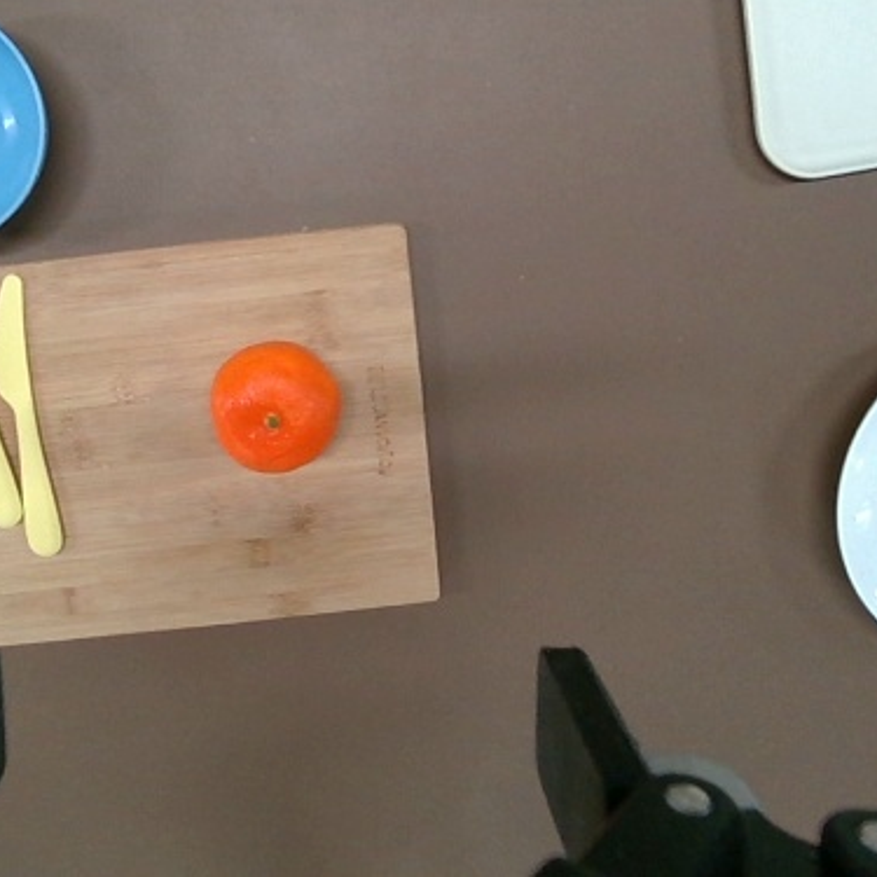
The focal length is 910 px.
Which horizontal and vertical shift centers the end effector on the yellow knife at pixel (8, 340) in centimetres?
Answer:
18.2 to the left, 2.1 up
From the jaws, how far left or right is the orange at pixel (272, 398) in centimetres?
Answer:
2.1 to the left
Tell me how much farther the gripper must advance to line up with the yellow knife at pixel (8, 340). Use centimetres.
Answer:
37.8
Going 70 cm along the direction the fingers point: short of the orange at pixel (272, 398) still? Return a boolean.
Answer:
false
